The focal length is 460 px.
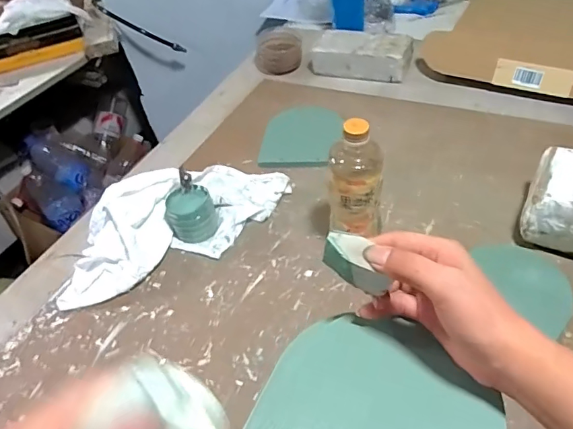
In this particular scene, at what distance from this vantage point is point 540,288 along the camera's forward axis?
57.2 cm

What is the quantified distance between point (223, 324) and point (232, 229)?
0.164 meters

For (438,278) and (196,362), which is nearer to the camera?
(438,278)

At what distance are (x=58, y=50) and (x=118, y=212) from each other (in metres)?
0.855

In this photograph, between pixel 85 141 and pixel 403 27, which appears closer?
pixel 403 27

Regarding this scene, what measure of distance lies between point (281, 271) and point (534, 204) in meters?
0.352

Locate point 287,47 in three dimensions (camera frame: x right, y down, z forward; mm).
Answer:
(3, -377, 1042)

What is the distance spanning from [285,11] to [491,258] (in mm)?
1085

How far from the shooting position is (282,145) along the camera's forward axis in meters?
0.817

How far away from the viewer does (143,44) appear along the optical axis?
57.69 inches

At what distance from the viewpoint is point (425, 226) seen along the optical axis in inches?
26.96

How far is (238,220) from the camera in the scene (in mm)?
731

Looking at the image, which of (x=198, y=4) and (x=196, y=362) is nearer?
(x=196, y=362)

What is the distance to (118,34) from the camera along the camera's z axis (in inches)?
55.48

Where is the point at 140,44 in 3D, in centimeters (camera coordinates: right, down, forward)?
(-44.7, -52.5, 146.0)

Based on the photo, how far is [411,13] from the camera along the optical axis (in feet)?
4.094

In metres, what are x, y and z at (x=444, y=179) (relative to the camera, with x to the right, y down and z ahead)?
(0.262, -0.058, 0.745)

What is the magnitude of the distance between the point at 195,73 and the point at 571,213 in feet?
4.403

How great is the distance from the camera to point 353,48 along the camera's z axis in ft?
3.278

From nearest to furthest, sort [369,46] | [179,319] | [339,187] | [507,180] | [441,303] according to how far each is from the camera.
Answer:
[441,303] → [339,187] → [179,319] → [507,180] → [369,46]

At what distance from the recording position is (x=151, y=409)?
208mm

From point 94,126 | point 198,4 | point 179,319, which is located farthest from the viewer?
point 94,126

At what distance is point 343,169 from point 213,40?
1.177 m
